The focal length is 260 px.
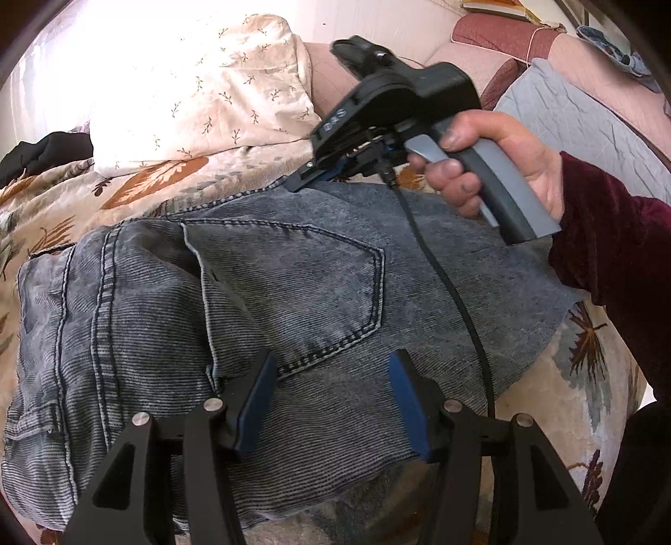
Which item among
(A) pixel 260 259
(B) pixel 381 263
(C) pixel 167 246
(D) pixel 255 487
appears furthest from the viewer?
(B) pixel 381 263

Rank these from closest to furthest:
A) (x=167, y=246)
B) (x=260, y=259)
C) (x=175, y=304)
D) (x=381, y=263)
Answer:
(x=175, y=304) < (x=167, y=246) < (x=260, y=259) < (x=381, y=263)

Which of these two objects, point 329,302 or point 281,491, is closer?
point 281,491

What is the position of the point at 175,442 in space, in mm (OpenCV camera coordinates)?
(-50, 50, 61)

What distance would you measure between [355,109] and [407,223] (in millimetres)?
100

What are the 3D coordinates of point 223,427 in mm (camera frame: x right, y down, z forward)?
(-34, 43, 67)

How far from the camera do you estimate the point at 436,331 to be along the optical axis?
5.45 inches

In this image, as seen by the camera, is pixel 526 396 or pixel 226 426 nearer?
pixel 226 426

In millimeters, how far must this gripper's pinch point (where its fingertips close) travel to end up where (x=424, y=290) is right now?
72

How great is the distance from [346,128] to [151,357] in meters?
0.173

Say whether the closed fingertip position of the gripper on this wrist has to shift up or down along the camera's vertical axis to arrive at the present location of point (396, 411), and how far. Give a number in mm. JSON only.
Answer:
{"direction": "down", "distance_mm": 19}

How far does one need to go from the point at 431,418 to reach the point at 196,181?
30.7cm

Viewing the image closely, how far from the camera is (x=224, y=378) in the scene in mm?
95

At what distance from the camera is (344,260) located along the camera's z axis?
0.160 metres

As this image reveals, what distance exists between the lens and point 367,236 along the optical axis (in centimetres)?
17.7

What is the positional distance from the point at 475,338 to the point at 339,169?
17.4 centimetres

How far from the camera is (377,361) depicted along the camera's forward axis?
0.404 feet

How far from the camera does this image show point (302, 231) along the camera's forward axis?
17.1 cm

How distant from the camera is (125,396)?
70mm

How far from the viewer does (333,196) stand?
0.662ft

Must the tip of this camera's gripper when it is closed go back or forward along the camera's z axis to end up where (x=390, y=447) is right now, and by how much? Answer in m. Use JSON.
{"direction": "back", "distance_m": 0.044}

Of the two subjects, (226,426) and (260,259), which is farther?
(260,259)

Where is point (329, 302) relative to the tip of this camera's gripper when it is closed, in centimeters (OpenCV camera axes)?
(-0.1, -2.7, 0.8)

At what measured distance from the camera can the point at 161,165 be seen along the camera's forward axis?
278mm

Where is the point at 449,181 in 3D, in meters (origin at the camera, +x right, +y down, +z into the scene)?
(0.078, -0.071, 0.148)

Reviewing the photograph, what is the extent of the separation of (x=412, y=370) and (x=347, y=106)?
15.5 centimetres

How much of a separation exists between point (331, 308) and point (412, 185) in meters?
0.226
